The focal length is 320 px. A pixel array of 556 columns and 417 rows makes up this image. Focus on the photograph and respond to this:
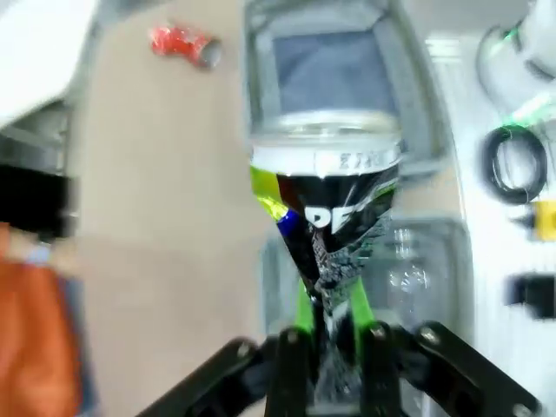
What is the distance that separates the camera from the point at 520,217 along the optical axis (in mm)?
461

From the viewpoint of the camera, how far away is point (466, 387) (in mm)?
76

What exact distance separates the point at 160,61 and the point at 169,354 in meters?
0.472

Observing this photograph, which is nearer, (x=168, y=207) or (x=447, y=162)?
(x=447, y=162)

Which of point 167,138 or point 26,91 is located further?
point 26,91

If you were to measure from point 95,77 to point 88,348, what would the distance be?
0.498 m

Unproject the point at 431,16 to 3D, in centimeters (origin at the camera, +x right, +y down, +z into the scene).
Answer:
(32.5, -41.7, 52.2)

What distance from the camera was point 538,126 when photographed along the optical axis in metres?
0.437

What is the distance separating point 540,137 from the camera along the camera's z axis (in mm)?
440

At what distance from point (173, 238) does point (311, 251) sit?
14.27 inches

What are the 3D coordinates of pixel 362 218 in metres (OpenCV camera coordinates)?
(0.027, 0.002, 0.097)

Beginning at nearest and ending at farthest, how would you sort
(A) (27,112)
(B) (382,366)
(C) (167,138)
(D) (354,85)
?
(B) (382,366) → (D) (354,85) → (C) (167,138) → (A) (27,112)

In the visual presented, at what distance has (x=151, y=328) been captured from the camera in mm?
422

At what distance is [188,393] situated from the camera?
8.3 centimetres

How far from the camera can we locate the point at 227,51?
44.8 centimetres

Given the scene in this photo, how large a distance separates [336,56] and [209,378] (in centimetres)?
43.1

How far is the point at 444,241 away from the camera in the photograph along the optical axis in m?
0.315

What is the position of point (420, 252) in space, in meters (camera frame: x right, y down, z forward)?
(0.150, 0.041, 0.307)

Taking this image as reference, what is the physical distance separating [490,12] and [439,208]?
53.8 centimetres

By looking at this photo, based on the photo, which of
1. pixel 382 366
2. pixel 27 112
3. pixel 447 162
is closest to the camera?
pixel 382 366

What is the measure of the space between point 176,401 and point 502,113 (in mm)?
643

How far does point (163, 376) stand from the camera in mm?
412

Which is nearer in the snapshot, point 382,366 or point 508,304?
point 382,366
